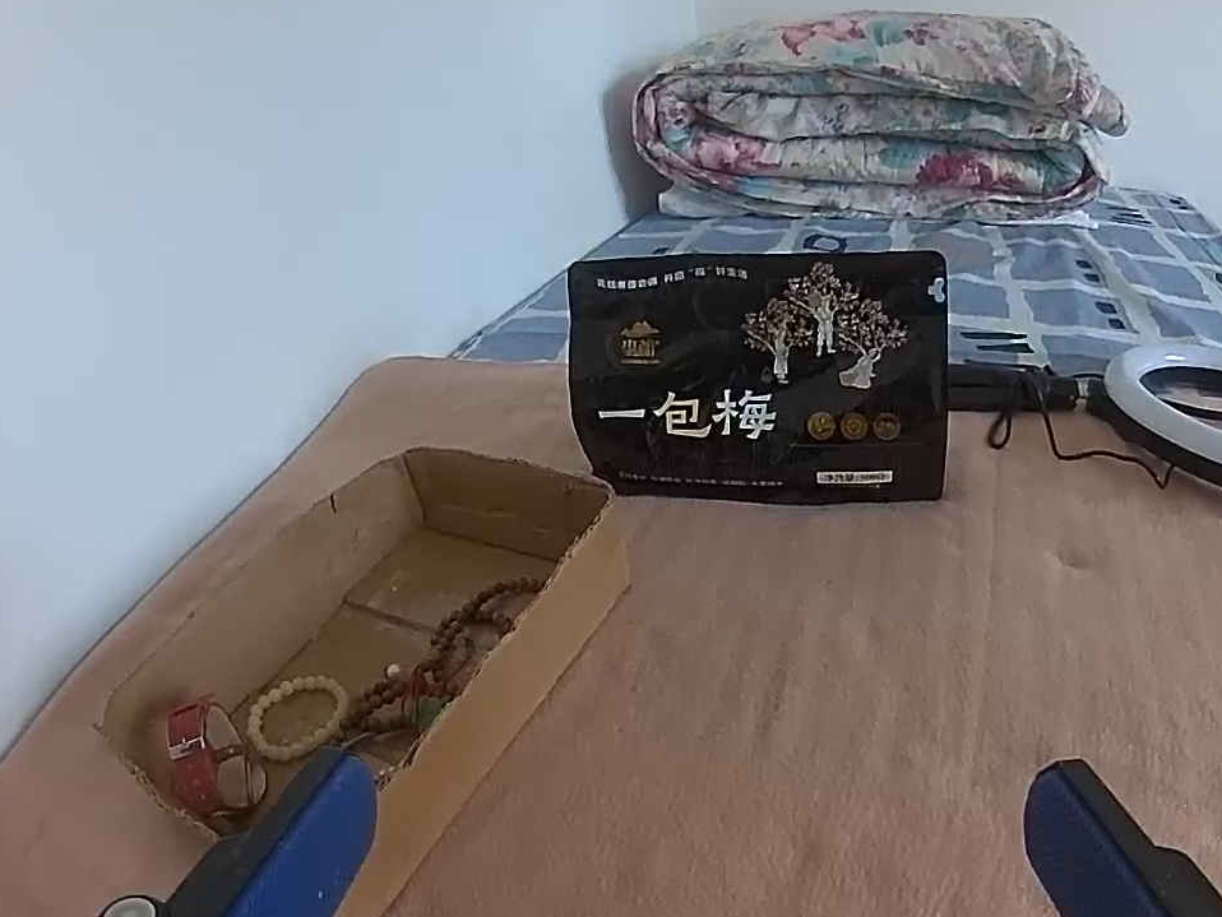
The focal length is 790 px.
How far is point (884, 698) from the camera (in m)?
0.35
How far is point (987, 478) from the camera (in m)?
0.49
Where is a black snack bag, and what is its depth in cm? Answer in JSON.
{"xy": [774, 380], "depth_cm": 47.2}
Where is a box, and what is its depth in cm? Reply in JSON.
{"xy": [350, 593], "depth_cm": 44.2}
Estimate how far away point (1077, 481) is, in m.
0.48
